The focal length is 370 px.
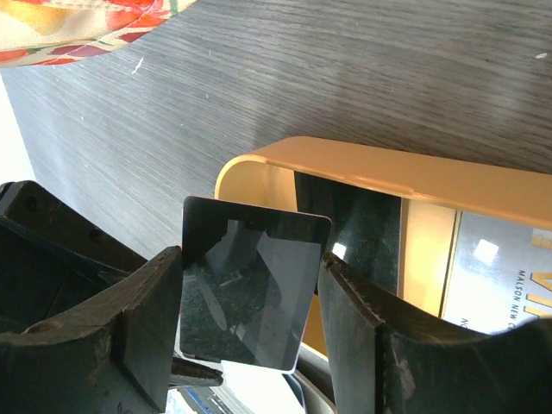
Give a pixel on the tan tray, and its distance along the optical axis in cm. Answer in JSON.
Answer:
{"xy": [416, 177], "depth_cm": 12.8}

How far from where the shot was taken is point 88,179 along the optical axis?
1.533ft

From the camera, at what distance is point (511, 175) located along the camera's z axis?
124 mm

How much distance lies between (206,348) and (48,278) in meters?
0.083

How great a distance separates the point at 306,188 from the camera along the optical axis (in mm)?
196

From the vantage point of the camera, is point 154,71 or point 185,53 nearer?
point 185,53

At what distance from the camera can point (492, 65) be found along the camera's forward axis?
12.9 centimetres

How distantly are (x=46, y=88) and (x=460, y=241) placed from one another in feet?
1.597

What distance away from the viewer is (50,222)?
0.556 ft

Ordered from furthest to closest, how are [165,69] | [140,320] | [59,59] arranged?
1. [165,69]
2. [59,59]
3. [140,320]

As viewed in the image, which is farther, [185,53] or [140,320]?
[185,53]

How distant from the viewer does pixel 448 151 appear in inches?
5.92

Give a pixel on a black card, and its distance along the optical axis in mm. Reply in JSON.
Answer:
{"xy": [247, 293], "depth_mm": 152}

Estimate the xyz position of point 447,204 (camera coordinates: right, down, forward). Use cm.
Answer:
(5.0, -0.1, 11.2)

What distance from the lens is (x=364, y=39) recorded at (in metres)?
0.155

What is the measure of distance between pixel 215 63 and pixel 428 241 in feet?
0.507

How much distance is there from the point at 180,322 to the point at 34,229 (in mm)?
78

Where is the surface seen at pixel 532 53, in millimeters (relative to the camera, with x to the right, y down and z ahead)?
(81, -48, 120)

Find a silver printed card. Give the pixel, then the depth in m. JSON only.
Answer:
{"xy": [519, 276], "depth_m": 0.136}

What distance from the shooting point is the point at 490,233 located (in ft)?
0.451
